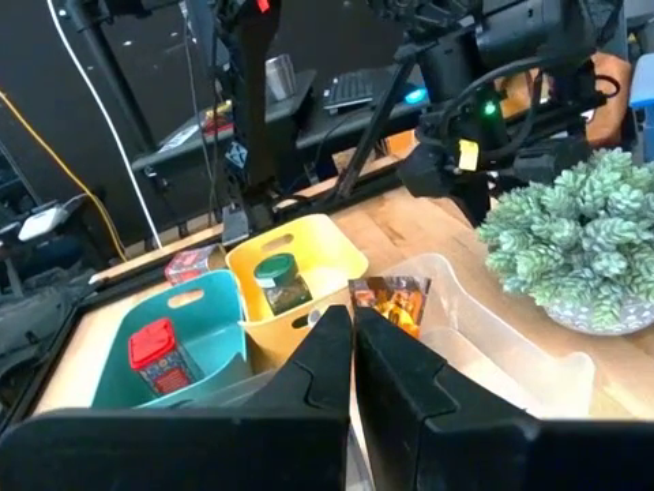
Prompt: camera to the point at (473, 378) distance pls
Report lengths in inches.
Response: Estimated at 15 inches.

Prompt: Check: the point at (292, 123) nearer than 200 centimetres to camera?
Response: Yes.

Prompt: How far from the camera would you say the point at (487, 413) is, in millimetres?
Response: Approximately 58 millimetres.

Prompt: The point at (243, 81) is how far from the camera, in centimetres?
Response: Around 60 centimetres.

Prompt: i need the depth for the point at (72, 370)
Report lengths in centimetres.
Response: Roughly 61 centimetres from the viewpoint.

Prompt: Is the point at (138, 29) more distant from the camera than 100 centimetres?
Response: Yes.

